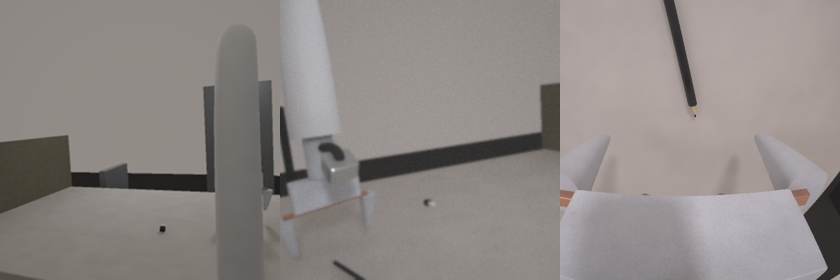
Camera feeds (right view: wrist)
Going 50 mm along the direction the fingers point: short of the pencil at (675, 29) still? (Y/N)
N.
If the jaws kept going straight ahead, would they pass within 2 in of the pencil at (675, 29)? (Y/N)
N.
